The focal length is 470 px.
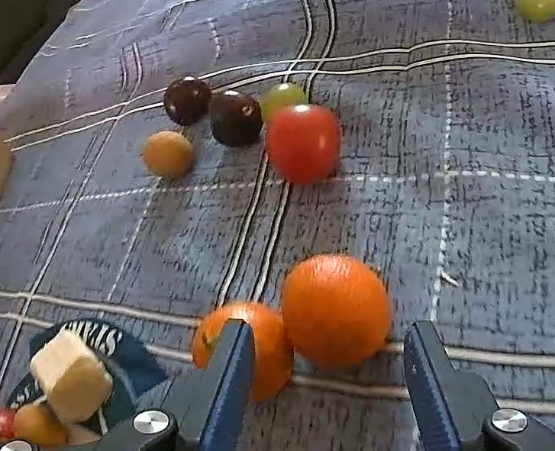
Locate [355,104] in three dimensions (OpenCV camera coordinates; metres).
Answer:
(0.037, -0.058, 0.220)

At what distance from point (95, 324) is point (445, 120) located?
7.46 inches

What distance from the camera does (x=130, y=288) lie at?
22.1cm

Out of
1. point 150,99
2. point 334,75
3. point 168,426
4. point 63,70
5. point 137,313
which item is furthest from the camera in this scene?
point 63,70

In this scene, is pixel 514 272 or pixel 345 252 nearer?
pixel 514 272

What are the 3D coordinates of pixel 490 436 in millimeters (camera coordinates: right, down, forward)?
(37, 38, 71)

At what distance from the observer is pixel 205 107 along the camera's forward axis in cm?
26.7

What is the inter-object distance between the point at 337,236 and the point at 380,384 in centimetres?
6.3

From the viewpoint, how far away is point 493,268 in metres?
0.15

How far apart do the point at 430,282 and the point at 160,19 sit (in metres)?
0.35

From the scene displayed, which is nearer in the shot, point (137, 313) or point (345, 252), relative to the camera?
point (345, 252)

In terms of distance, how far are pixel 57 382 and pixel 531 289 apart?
7.23 inches

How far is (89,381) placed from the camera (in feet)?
0.60

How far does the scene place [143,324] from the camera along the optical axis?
8.06 inches

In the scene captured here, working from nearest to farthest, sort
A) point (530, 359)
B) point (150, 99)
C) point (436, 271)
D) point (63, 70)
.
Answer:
point (530, 359), point (436, 271), point (150, 99), point (63, 70)

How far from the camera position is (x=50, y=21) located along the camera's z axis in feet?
3.65

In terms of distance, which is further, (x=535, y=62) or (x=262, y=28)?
(x=262, y=28)

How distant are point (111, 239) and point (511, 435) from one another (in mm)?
223

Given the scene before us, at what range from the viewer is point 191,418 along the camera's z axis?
0.270ft

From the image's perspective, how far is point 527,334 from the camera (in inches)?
5.12

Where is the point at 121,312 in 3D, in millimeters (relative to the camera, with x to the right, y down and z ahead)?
(-75, 42, 215)

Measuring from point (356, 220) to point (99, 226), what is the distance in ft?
0.51

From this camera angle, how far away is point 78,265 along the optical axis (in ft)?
0.81
